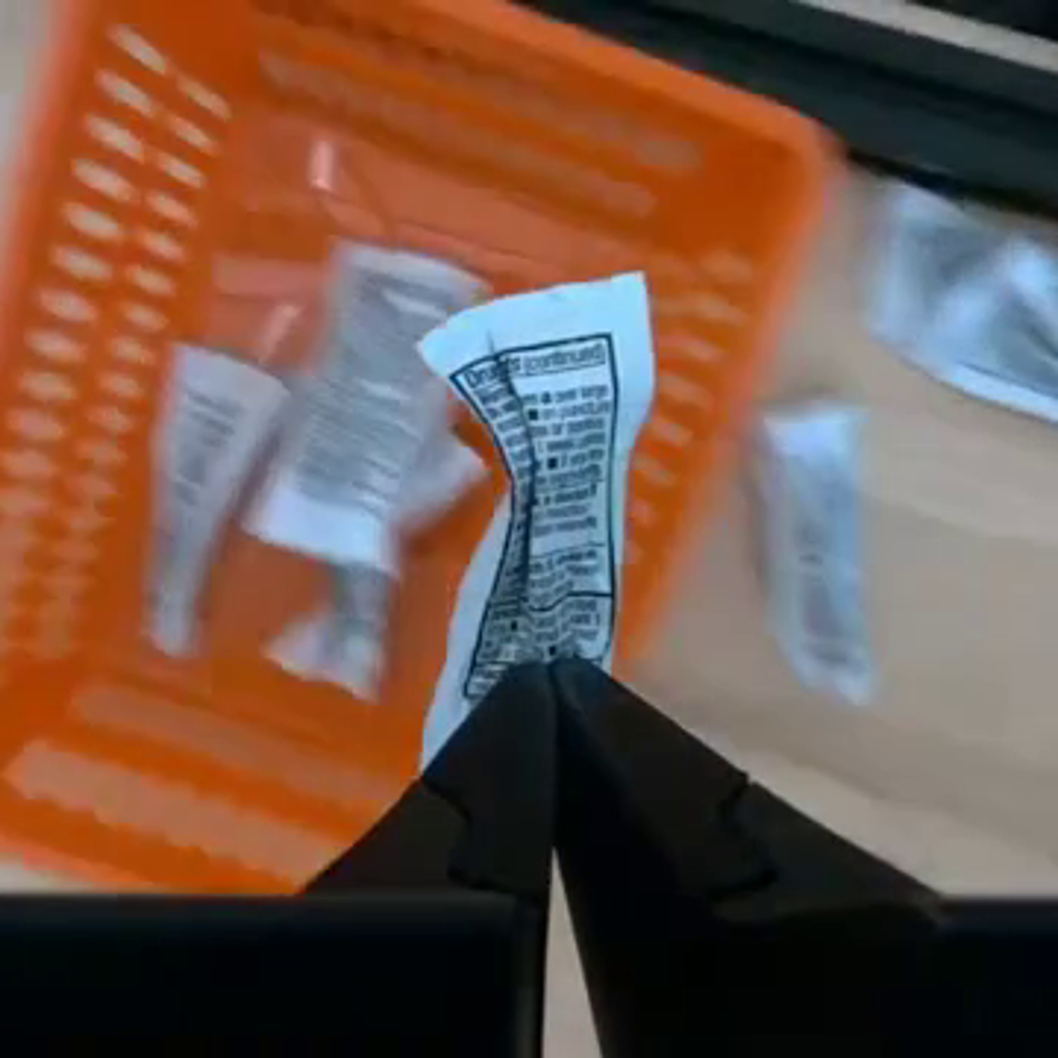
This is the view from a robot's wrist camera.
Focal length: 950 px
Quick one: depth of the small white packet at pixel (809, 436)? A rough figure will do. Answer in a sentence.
In this image, the depth of the small white packet at pixel (809, 436) is roughly 7in.

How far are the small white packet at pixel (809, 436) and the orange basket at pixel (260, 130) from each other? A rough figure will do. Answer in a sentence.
The straight-line distance between the small white packet at pixel (809, 436) and the orange basket at pixel (260, 130) is 5in.

